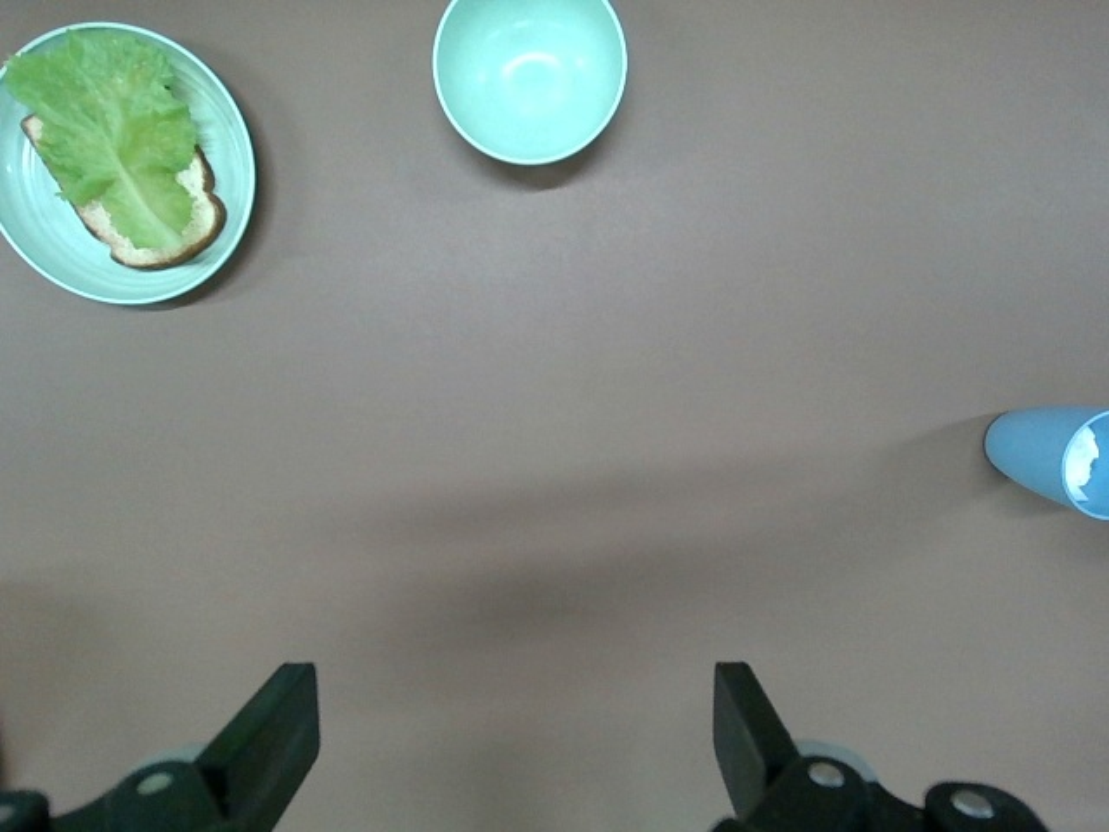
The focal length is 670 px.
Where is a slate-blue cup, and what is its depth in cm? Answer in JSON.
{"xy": [1047, 461], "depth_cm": 47.6}
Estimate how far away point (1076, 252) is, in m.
0.530
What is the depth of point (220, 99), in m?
0.484
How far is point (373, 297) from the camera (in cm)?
52.2
